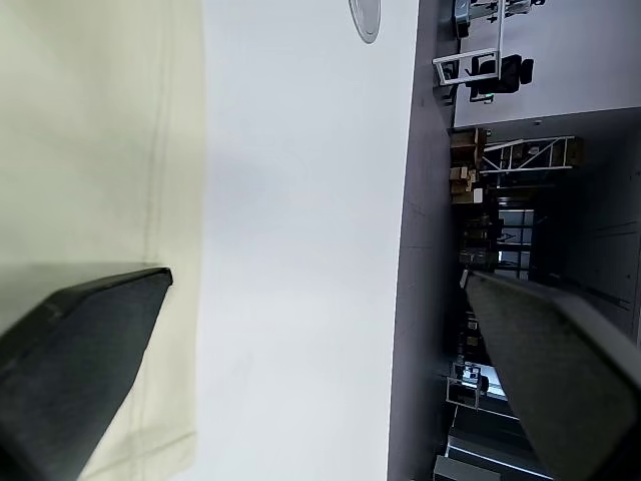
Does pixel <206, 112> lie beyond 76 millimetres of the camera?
yes

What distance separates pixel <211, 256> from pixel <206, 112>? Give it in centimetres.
Straight line: 5.4 centimetres.

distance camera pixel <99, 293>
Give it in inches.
Somewhere near 2.4 inches.

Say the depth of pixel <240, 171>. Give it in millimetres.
The depth is 132 millimetres.

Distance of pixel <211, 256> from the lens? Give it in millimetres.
It's roughly 121 millimetres from the lens.

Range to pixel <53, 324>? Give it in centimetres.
5.2 centimetres from the camera.

